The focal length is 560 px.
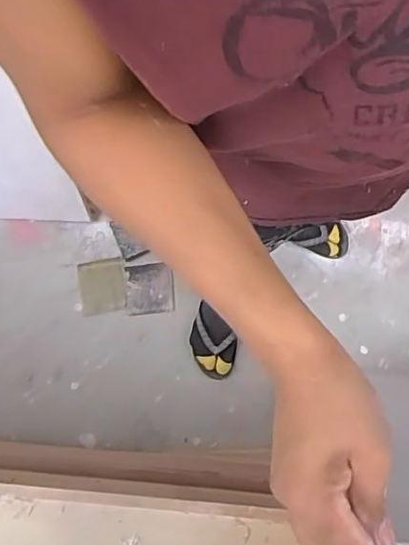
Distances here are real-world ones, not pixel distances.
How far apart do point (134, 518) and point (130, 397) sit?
0.528 metres

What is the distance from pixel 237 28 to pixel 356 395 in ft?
0.719

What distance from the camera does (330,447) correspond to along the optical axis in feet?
1.072

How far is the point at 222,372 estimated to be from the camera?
133.5 centimetres

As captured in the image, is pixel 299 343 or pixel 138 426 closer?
pixel 299 343

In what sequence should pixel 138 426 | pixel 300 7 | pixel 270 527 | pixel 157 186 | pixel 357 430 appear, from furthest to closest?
pixel 138 426 → pixel 270 527 → pixel 157 186 → pixel 357 430 → pixel 300 7

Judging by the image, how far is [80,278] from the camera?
1416mm

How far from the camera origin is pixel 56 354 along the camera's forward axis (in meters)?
1.379

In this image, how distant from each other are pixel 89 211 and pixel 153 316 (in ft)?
1.012

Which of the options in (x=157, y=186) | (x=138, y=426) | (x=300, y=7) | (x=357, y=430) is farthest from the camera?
(x=138, y=426)

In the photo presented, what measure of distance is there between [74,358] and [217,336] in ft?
1.142

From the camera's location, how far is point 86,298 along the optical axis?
4.608ft

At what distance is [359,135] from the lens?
344 millimetres

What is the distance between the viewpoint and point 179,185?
37.0 cm

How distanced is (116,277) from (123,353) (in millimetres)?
185

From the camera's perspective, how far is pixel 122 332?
1.383m

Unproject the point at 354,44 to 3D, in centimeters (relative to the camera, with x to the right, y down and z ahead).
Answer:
(7.6, -11.5, 27.0)

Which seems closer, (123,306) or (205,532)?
(205,532)

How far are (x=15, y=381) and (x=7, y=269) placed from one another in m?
0.274

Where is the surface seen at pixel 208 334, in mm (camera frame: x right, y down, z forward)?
(10, 144, 1336)

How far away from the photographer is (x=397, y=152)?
0.359 meters

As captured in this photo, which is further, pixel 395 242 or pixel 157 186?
pixel 395 242

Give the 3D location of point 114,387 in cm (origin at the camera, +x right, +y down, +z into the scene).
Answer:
(-21.0, 27.0, 136.0)
